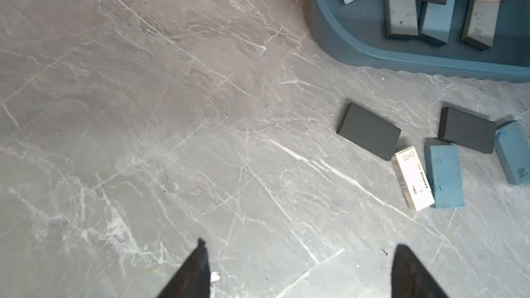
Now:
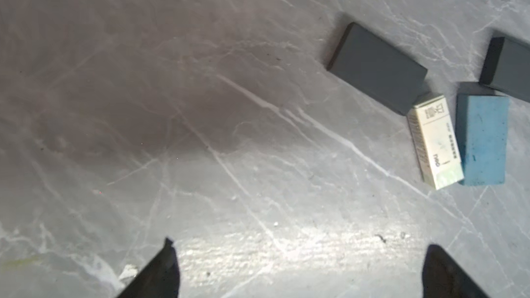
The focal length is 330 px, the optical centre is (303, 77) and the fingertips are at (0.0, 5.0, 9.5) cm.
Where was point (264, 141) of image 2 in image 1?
[300, 182]
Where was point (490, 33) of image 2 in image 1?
[441, 104]
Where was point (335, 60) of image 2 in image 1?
[342, 126]
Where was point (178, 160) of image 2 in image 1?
[246, 197]
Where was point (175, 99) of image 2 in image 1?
[244, 156]
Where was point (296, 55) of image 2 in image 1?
[317, 125]
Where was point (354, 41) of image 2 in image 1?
[352, 114]
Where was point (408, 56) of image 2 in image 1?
[388, 122]
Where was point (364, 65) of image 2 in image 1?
[360, 129]
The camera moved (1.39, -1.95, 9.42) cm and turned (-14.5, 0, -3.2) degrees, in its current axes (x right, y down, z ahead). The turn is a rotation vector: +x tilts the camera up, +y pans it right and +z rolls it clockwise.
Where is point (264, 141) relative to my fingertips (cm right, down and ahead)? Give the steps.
Match in image 1: (300, 182)
Lens distortion: small, but non-square pixels can throw off triangulation
Depth ≈ 15.7 cm
Right of the camera ≈ -1.9 cm
Down from the camera ≈ 2.8 cm
From the fingertips = (right, down, depth) − fingertips = (-1.9, 2.8, 15.7) − (0.0, 5.0, 9.5) = (-1.9, -2.2, 6.2) cm
Between the fingers? no
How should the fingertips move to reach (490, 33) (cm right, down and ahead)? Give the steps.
Match in image 1: (441, 104)
Lens distortion: small
With the camera's turn undone = (441, 104) rotated by (14.5, 0, 3.2) degrees = (443, 28)
Shift in x = 443 − 490 = -47 px
Pixels from centre = 443 − 303 = 140 px
Depth = (focal length × move right − pixels from centre × move ahead) ÷ shift = (330 × 1.39 − 140 × 9.42) ÷ (-47) = (458.7 − 1318.8) ÷ (-47) = -860.1 ÷ (-47) = 18.3 cm
Right of the camera = (x − centre x) × depth ÷ focal length = (490 − 303) × 18.3 ÷ 330 = 10.4 cm
Down from the camera = (y − centre y) × depth ÷ focal length = (33 − 77) × 18.3 ÷ 330 = -2.4 cm
From the fingertips = (right, down, depth) − fingertips = (10.4, -2.4, 18.3) − (0.0, 5.0, 9.5) = (10.4, -7.4, 8.8) cm
Between the fingers? no
